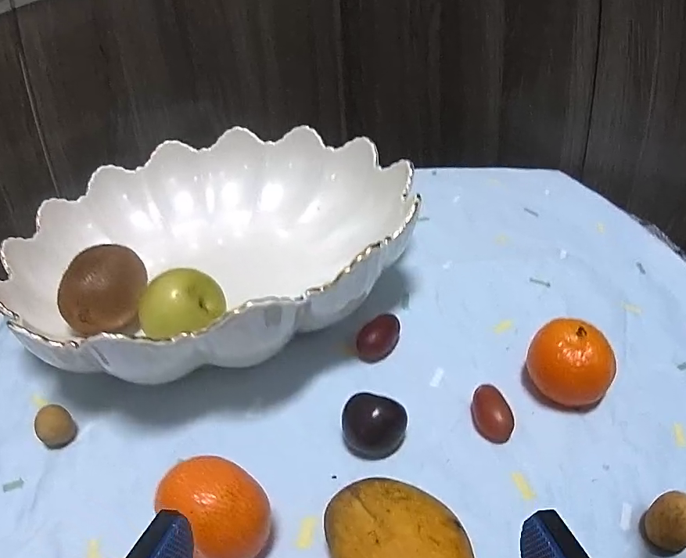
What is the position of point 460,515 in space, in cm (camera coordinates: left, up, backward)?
(-4.8, -9.4, -17.4)

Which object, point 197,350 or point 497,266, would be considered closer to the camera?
point 197,350

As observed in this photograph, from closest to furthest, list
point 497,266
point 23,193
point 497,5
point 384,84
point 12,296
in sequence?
point 12,296
point 497,266
point 23,193
point 497,5
point 384,84

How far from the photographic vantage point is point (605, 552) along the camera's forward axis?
0.15m

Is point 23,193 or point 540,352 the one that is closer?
point 540,352

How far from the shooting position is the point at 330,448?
210 millimetres

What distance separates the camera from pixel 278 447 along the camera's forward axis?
0.21 metres

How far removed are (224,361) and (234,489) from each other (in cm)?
7.5

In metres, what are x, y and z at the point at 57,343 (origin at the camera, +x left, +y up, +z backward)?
(0.132, -0.023, -0.193)

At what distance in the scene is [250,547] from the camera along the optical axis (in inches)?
5.89

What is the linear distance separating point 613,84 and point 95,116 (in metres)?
0.55

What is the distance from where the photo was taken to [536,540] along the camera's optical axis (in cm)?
9.1

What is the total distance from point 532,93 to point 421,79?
0.16m

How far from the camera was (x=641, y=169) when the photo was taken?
1.449 feet

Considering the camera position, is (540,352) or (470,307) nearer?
(540,352)

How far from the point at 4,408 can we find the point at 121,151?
1.183ft

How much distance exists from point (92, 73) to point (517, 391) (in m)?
0.52

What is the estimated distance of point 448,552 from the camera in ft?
0.43

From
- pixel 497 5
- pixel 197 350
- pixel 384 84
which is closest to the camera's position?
pixel 197 350

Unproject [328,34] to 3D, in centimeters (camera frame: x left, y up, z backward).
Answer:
(2.2, 37.0, -65.6)

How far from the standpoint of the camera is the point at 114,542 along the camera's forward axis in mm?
167

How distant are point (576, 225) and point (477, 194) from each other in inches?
3.79

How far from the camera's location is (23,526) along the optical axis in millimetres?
171
